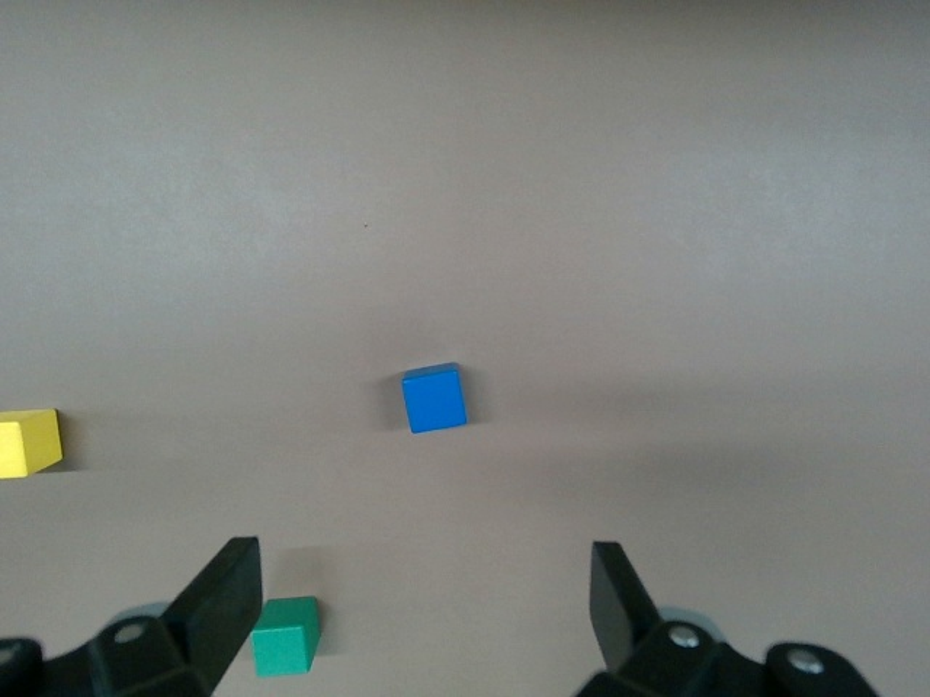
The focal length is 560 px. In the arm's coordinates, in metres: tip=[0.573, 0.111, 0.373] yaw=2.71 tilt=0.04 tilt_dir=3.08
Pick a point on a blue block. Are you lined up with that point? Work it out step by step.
Blue block: at (433, 398)
Where the gripper would land: (438, 381)
Gap right in the picture ≈ -0.004 m
Gap up in the picture ≈ -0.015 m
Picture right, in the arm's axes = (cos(yaw), sin(yaw)) = (cos(2.71), sin(2.71)) = (-0.908, 0.418)
Picture up, in the arm's axes = (-sin(yaw), cos(yaw)) = (-0.418, -0.908)
Move = gap right · picture right + gap up · picture up = -0.004 · (-0.908, 0.418) + (-0.015) · (-0.418, -0.908) = (0.010, 0.012) m
Target = tip + move = (0.573, 0.111) + (0.010, 0.012) = (0.583, 0.123) m
Distance to move = √(0.010² + 0.012²) = 0.016 m
Lined up (within 0.02 m)? 0.016 < 0.02, so yes
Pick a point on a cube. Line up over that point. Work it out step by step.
Cube: at (285, 635)
Where the gripper would land: (438, 381)
Gap right in the picture ≈ -0.146 m
Gap up in the picture ≈ -0.238 m
Picture right, in the arm's axes = (cos(yaw), sin(yaw)) = (cos(2.71), sin(2.71)) = (-0.908, 0.418)
Picture up, in the arm's axes = (-sin(yaw), cos(yaw)) = (-0.418, -0.908)
Move = gap right · picture right + gap up · picture up = -0.146 · (-0.908, 0.418) + (-0.238) · (-0.418, -0.908) = (0.232, 0.155) m
Target = tip + move = (0.573, 0.111) + (0.232, 0.155) = (0.805, 0.266) m
Distance to move = √(0.232² + 0.155²) = 0.279 m
Lined up to begin with (within 0.02 m)? 0.279 ≥ 0.02, so no
